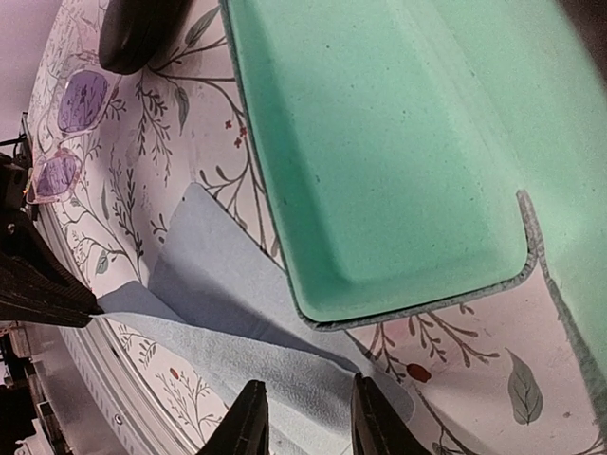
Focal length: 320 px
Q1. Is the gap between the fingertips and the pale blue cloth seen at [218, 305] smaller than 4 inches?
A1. yes

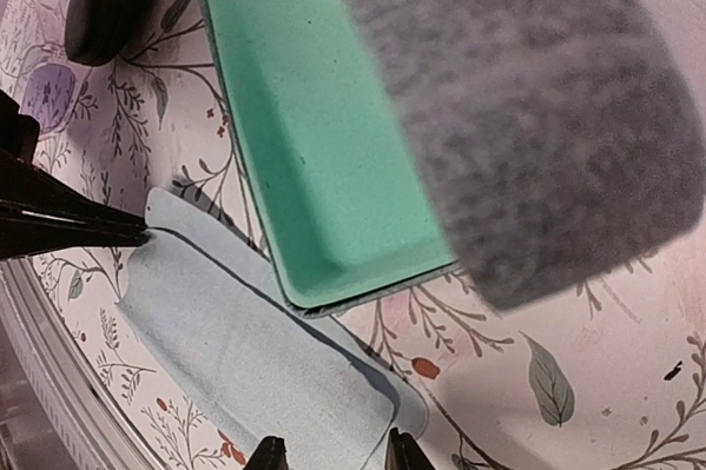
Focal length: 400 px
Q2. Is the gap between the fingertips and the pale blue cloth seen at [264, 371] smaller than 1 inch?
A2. no

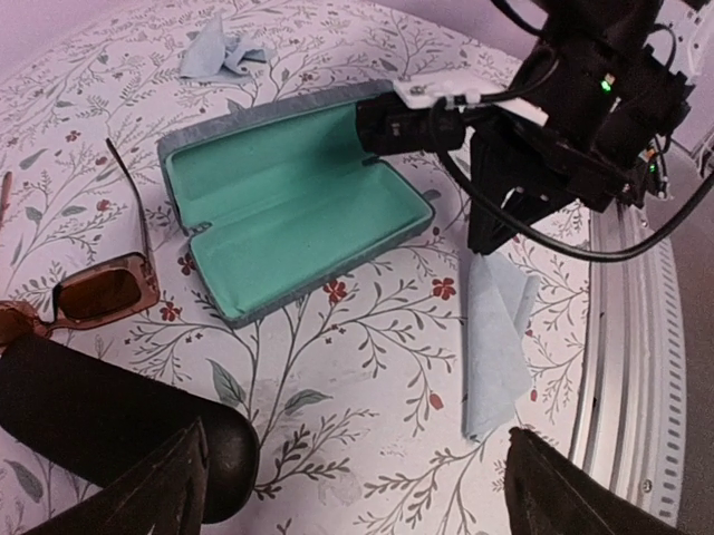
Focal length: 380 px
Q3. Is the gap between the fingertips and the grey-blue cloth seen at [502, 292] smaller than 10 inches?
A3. yes

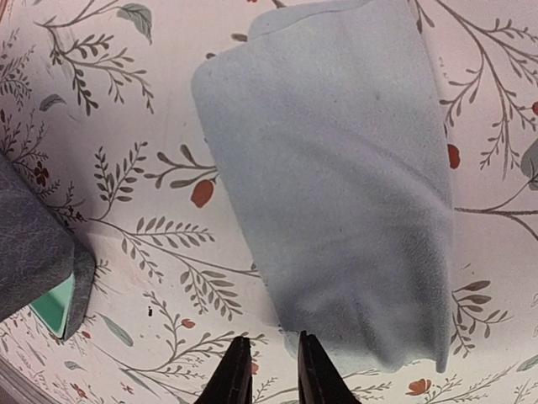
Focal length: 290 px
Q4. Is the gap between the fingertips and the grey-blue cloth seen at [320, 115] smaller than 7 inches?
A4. yes

